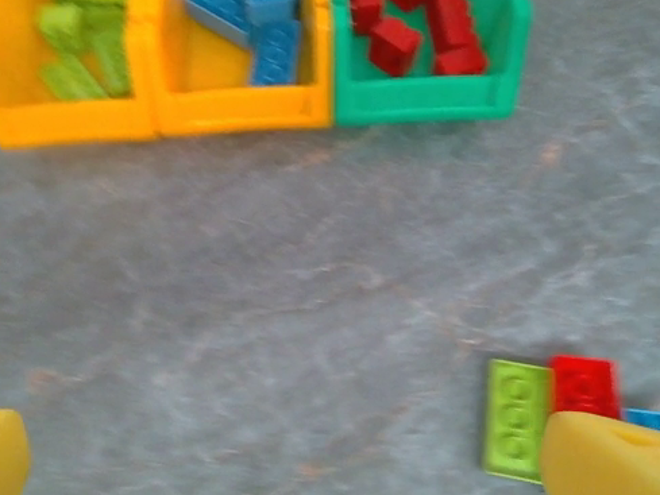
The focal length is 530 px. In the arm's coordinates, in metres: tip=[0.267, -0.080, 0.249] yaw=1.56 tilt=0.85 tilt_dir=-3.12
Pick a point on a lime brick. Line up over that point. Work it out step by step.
Lime brick: at (514, 418)
Spot straight below the gripper: (305, 453)
Gap right in the image ≈ 0.121 m
Gap up in the image ≈ 0.017 m
Image right, in the arm's axes = (cos(yaw), sin(yaw)) = (cos(1.56), sin(1.56)) = (0.011, 1.000)
Image up, in the arm's axes = (-sin(yaw), cos(yaw)) = (-1.000, 0.011)
Move = gap right * image right + gap up * image up = 0.121 * (0.011, 1.000) + 0.017 * (-1.000, 0.011) = (-0.016, 0.121) m
New position = tip + move = (0.267, -0.080) + (-0.016, 0.121) = (0.251, 0.041) m
Distance to move = sqrt((-0.016)^2 + 0.121^2) = 0.122 m
Lined up before moving (within 0.02 m)? 0.122 >= 0.02, so no
